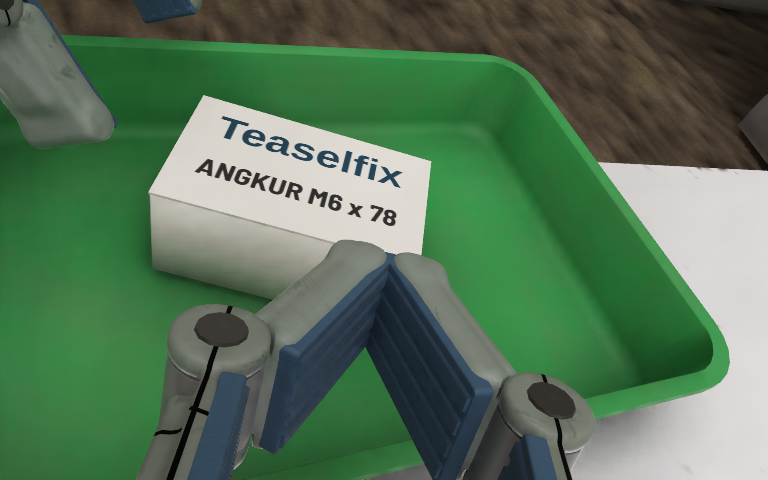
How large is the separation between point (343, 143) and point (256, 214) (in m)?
0.057

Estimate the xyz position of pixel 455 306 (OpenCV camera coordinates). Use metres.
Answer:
(0.013, 0.013, 0.114)

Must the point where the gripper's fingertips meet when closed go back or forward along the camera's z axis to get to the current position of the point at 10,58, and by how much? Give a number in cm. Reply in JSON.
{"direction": "forward", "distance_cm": 2.9}

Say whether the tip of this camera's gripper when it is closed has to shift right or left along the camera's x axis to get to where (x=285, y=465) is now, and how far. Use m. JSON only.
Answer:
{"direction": "left", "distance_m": 0.033}

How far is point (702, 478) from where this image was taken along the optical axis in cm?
25.4

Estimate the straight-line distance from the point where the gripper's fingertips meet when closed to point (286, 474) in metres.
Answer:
0.068

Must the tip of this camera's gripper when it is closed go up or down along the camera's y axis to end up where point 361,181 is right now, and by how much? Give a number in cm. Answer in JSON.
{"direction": "up", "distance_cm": 3.9}

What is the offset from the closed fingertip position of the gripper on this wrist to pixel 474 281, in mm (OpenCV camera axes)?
(45, 4, 164)

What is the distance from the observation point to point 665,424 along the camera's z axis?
26.7 centimetres

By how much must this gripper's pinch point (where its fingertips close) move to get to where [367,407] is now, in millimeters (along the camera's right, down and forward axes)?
(-5, 49, 107)

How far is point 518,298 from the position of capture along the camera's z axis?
290 mm

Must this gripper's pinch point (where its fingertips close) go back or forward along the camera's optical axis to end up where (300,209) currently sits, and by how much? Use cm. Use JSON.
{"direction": "forward", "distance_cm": 10.0}

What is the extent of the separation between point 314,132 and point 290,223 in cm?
5.4

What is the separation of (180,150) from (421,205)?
0.313ft

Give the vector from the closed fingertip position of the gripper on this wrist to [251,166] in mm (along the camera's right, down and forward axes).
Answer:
(-49, -44, 108)

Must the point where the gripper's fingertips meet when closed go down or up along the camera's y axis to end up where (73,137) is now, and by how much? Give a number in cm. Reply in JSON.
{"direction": "up", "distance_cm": 4.5}

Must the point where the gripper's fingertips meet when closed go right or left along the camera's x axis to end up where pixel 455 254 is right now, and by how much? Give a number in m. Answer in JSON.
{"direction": "right", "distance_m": 0.037}

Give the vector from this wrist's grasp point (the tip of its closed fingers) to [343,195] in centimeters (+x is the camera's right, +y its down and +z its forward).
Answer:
(-1.4, -3.3, 11.1)

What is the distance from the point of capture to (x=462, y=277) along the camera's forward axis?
0.289 metres

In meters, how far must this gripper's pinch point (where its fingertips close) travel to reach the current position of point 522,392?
0.040
